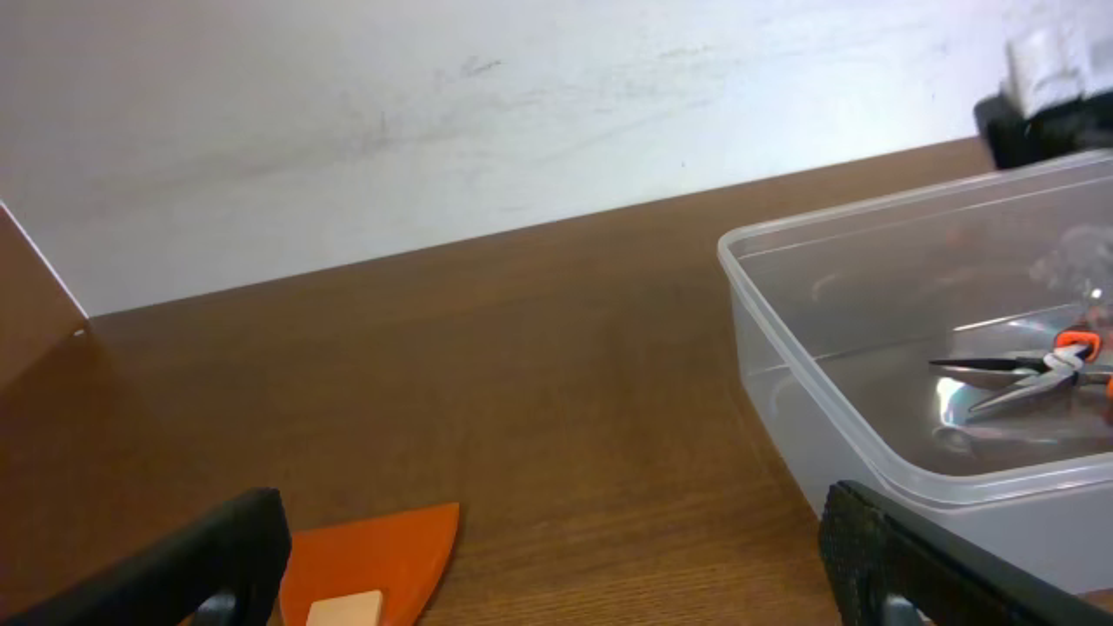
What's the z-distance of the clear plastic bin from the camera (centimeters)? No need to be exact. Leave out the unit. 34
